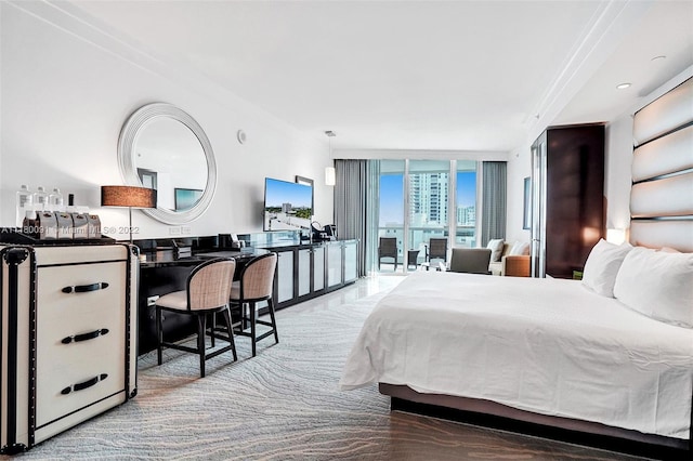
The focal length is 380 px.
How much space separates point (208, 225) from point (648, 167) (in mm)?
4089

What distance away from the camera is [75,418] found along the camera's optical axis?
205cm

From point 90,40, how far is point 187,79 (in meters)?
0.97

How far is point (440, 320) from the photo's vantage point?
6.93ft

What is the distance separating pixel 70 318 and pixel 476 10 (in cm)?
316

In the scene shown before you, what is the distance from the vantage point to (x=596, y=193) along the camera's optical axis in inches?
165

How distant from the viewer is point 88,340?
6.93ft

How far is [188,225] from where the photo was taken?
150 inches

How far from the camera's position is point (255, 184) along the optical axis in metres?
4.94

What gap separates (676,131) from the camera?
2.63 m

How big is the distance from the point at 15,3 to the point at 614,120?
5.16 m

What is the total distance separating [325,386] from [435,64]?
2.93 meters

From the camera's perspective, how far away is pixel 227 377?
2.75 metres

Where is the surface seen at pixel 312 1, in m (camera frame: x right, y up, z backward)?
(-0.23, 1.53, -2.52)

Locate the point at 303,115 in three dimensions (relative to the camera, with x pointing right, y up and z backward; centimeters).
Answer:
(-59, 160, -523)

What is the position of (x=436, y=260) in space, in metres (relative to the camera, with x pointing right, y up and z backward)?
(1.84, -0.61, -7.67)

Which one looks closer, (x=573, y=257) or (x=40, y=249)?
(x=40, y=249)

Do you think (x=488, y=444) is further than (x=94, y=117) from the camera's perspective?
No

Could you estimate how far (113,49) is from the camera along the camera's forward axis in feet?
9.84

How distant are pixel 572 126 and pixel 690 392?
11.0 ft

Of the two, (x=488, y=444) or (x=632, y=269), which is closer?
(x=488, y=444)

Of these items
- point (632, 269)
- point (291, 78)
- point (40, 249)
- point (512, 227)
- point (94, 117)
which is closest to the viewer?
point (40, 249)

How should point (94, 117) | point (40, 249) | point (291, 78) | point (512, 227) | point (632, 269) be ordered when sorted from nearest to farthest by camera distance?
point (40, 249)
point (632, 269)
point (94, 117)
point (291, 78)
point (512, 227)
